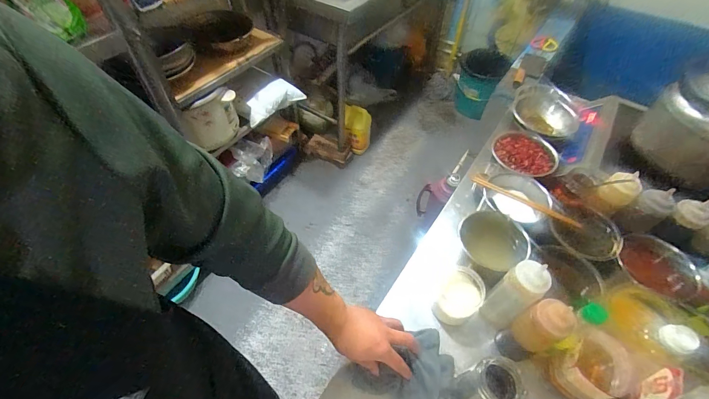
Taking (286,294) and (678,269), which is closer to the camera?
(286,294)

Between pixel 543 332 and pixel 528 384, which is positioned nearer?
pixel 543 332

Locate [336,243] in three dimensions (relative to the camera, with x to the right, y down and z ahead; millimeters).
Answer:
(-86, 212, 1604)

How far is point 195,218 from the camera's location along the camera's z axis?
0.295 m

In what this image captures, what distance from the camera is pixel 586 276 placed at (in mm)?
609

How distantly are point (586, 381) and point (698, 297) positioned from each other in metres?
0.280

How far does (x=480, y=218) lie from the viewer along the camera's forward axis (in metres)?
0.672

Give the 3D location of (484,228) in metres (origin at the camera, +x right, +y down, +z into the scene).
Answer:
(0.266, 0.059, 0.674)

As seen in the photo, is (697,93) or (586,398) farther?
(697,93)

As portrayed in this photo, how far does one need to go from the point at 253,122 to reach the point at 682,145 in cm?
133.2

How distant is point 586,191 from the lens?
2.240ft

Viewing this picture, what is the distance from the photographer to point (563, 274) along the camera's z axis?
633 millimetres

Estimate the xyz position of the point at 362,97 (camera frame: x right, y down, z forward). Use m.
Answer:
(0.058, -0.709, 2.290)

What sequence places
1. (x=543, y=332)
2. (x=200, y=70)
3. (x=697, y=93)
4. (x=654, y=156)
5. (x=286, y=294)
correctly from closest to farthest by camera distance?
(x=286, y=294) → (x=543, y=332) → (x=697, y=93) → (x=654, y=156) → (x=200, y=70)

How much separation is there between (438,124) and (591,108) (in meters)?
1.282

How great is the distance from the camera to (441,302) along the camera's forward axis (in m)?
0.598

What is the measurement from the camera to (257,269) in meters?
0.425

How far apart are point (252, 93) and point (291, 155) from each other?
41.9 cm

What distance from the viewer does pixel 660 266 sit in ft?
2.141

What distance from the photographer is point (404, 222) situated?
165.2 centimetres

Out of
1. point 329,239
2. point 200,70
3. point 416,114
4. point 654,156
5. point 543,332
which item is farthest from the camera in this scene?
point 416,114

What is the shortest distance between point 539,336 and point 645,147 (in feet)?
1.684

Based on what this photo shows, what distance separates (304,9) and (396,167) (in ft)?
3.027
